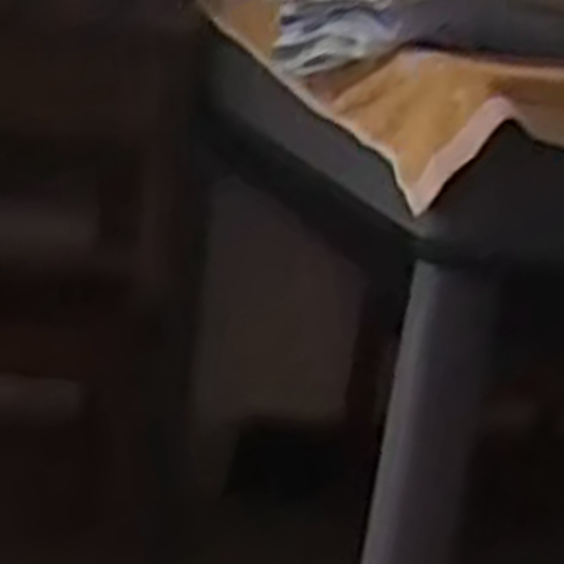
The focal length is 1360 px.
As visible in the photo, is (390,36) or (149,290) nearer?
(390,36)

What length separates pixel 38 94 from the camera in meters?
1.776

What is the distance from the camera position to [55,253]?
1.858m

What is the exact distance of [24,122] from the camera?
1.798 m

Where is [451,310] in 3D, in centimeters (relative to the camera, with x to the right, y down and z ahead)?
(12.5, 2.1, 101.2)

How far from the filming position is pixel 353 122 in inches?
42.99

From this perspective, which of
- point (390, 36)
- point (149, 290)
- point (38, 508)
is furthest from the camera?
point (38, 508)

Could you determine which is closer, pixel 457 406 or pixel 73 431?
pixel 457 406

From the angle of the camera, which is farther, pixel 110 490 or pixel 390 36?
pixel 110 490

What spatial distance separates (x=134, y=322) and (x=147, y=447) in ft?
0.650

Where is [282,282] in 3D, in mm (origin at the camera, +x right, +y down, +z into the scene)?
(1, 2, 2219)

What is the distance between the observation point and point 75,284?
1859 mm

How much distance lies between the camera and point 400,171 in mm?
1018

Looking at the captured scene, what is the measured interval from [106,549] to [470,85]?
3.946 feet

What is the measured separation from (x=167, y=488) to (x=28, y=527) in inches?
9.77

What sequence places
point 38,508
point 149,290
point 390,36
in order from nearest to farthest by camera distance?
point 390,36
point 149,290
point 38,508

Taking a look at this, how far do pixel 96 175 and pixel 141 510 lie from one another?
0.489 meters

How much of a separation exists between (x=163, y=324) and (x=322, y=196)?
0.385m

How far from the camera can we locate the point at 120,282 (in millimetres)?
1819

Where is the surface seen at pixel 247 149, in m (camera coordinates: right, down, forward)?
(-0.055, -0.208, 2.155)

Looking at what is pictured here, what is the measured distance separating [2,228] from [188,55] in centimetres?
36.3

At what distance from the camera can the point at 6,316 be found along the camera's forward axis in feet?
6.294

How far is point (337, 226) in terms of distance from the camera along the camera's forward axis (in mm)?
2035
